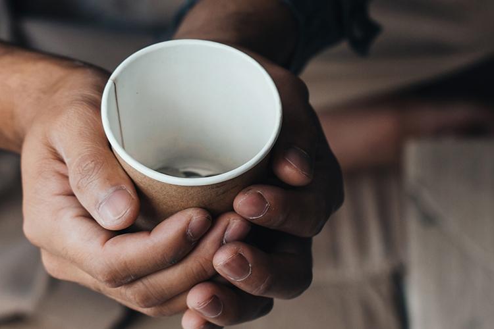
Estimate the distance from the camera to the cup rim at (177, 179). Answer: 431 millimetres
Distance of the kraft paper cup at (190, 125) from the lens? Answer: 497 millimetres
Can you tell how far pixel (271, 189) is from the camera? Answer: 467 millimetres
